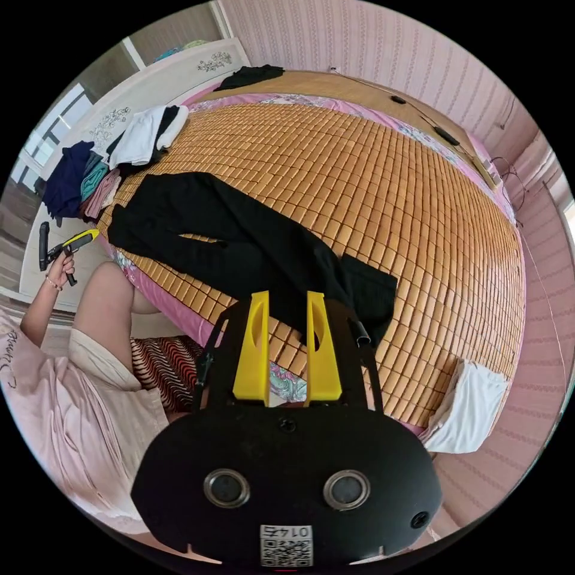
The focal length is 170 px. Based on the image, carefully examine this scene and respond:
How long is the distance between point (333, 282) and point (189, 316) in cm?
27.0

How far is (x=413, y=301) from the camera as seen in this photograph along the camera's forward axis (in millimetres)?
253

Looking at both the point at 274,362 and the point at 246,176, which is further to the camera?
the point at 246,176

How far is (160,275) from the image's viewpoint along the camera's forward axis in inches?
12.03

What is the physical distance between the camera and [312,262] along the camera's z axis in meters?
0.27

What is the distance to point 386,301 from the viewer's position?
0.836 ft

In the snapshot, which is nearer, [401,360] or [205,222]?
[401,360]

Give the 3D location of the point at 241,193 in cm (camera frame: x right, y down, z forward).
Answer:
(-10.3, -21.5, 31.8)

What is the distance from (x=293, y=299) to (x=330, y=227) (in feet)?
0.49

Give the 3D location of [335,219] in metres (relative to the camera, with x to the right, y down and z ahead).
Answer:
(0.088, -0.138, 0.291)

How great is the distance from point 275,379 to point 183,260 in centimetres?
28.5

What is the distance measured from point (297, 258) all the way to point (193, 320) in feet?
0.74

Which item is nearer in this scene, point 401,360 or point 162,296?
point 401,360

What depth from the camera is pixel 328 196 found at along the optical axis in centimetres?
30.7

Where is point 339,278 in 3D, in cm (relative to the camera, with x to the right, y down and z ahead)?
(8.2, -2.3, 26.4)

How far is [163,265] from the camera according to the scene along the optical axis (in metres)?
0.31

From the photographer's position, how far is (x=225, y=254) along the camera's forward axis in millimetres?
288

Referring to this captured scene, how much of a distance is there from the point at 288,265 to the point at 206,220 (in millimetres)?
209

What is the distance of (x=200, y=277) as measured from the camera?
28.9 cm

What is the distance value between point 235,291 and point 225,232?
12.4 cm

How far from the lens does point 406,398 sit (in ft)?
0.72
